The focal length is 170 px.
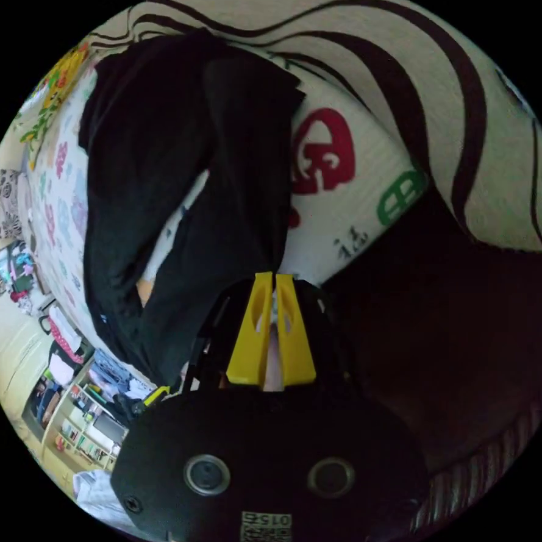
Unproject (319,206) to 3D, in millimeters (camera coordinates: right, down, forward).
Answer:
(55, -73, 184)

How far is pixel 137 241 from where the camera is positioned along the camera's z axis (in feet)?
0.73

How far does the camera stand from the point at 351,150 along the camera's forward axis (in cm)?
14.9

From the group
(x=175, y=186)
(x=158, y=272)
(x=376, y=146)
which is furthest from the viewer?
(x=158, y=272)

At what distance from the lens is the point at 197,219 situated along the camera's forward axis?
20.8 centimetres

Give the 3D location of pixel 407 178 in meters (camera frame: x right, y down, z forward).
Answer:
(0.172, -0.119, 0.156)

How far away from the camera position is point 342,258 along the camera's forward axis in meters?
0.23

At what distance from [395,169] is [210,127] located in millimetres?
221

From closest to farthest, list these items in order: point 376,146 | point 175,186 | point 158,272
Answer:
1. point 376,146
2. point 175,186
3. point 158,272

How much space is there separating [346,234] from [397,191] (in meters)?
0.09

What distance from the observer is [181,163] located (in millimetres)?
174

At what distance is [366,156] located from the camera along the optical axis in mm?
149

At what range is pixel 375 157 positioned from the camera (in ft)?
0.48

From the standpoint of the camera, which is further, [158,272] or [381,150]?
[158,272]

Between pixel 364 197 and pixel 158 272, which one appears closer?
pixel 364 197

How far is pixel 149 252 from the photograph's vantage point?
0.24 meters

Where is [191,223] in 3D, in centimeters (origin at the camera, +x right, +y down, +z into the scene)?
(-10.8, -6.4, 21.2)

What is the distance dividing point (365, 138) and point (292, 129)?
82 mm

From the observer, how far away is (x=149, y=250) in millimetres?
243

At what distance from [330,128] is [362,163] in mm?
53

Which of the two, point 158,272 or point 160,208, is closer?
point 160,208

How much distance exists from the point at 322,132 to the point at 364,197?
0.293 ft

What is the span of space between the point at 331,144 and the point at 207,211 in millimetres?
166
